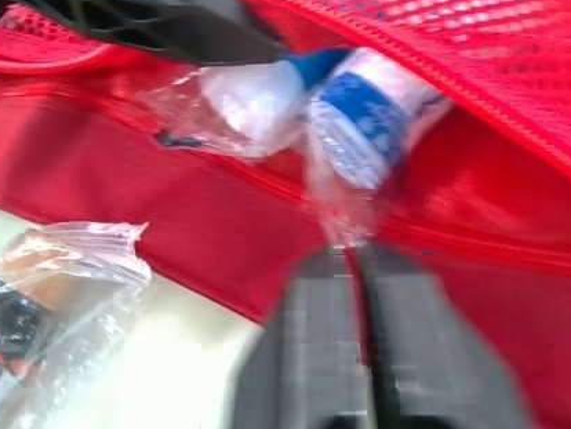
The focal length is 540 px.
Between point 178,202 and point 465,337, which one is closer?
point 465,337

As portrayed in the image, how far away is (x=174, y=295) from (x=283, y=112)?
0.058 metres

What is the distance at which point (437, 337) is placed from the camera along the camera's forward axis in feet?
0.217

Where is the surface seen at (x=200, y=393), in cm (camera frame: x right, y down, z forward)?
(-2.1, 4.4, 13.2)

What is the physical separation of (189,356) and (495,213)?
82 mm

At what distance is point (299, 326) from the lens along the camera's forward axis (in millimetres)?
67

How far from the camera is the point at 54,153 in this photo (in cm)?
17.2

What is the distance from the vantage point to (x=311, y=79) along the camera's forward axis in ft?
0.411

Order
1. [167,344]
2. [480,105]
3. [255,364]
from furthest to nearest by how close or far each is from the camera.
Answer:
[167,344] → [480,105] → [255,364]

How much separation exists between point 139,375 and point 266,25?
9.1cm

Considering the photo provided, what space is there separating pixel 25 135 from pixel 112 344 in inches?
3.04

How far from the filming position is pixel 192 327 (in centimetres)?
14.1

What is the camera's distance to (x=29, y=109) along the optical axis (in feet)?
0.583

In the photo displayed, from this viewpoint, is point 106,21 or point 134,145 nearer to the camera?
point 106,21

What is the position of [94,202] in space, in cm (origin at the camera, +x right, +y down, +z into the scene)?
(-5.7, -0.4, 16.2)

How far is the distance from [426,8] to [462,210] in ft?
0.153

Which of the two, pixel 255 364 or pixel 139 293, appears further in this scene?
pixel 139 293

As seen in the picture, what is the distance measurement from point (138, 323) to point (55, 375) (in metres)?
0.026

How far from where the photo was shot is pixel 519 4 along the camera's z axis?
126 millimetres

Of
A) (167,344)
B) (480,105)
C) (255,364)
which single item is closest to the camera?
(255,364)

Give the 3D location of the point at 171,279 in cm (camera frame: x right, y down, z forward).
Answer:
(-3.2, 1.8, 14.9)

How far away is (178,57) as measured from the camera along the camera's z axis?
0.121 metres

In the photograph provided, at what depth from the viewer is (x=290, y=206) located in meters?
0.145
